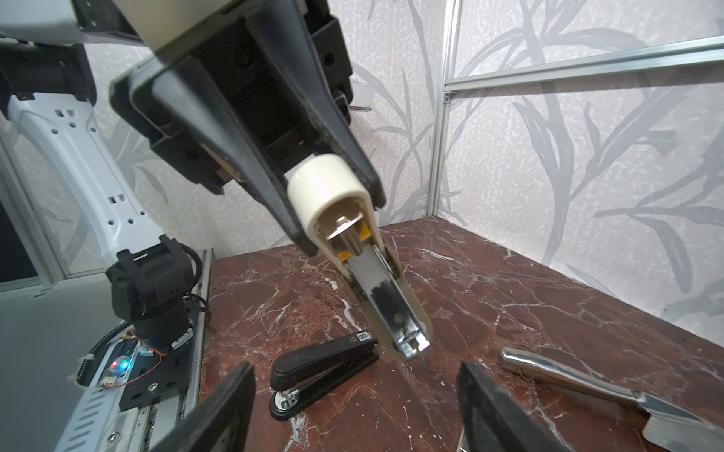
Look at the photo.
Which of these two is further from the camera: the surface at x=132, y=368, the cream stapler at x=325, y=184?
surface at x=132, y=368
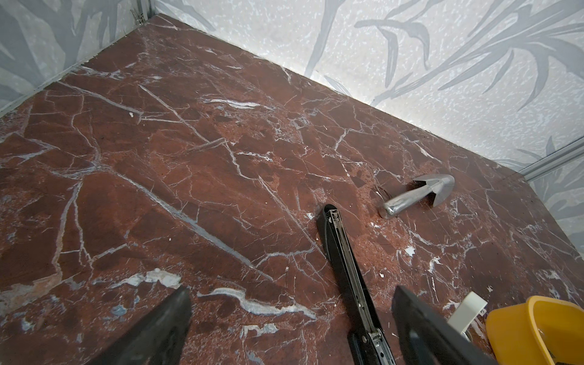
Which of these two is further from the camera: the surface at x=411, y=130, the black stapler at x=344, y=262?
surface at x=411, y=130
